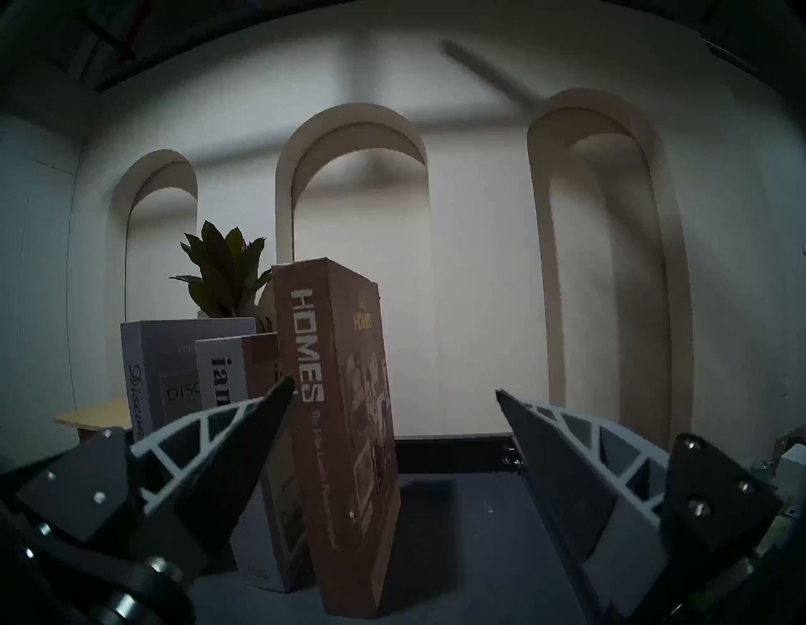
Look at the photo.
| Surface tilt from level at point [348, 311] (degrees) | 88 degrees |
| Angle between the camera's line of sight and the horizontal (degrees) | 0 degrees |
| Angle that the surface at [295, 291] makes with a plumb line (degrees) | 0 degrees |
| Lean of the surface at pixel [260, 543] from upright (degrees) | 1 degree |
